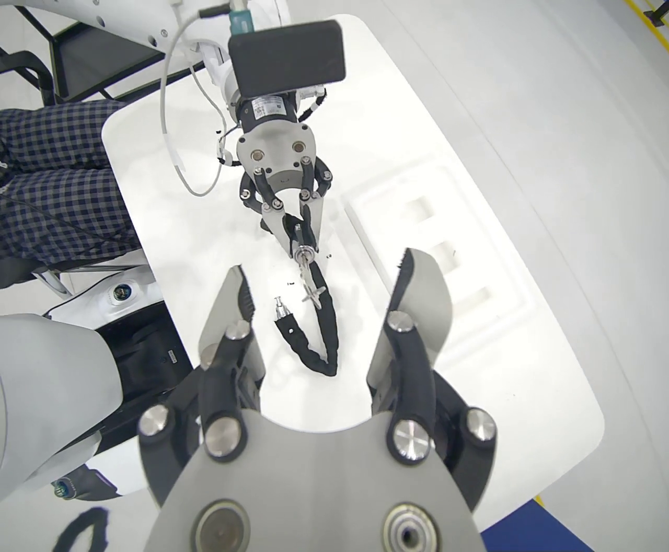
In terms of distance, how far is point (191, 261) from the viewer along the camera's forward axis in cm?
43.6

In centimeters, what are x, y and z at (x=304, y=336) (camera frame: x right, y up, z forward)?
(-3.5, -11.8, 41.1)

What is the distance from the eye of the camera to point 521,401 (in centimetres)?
40.2

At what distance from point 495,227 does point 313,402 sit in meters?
0.431

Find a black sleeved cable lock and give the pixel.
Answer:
(325, 334)

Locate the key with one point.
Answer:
(311,290)

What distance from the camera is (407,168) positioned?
45.9 centimetres

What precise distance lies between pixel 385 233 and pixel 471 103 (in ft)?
4.109

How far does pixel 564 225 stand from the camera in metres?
1.076

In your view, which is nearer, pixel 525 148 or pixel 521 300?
pixel 521 300

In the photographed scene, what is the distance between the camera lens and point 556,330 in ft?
1.368

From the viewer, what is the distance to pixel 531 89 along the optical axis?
119.4 cm

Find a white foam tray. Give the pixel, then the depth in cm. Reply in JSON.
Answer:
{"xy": [443, 250], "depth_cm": 41.4}

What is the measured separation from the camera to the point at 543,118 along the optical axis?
1.166 metres

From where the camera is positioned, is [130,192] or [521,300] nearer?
[521,300]

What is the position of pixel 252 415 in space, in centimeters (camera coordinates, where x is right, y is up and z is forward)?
(-1.9, -3.9, 6.3)

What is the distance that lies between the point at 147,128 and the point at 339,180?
0.392 meters

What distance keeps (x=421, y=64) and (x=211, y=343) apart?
5.389 ft

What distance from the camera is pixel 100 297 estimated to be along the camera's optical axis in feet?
2.153

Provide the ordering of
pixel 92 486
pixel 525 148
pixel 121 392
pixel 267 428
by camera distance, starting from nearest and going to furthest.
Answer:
1. pixel 267 428
2. pixel 121 392
3. pixel 92 486
4. pixel 525 148
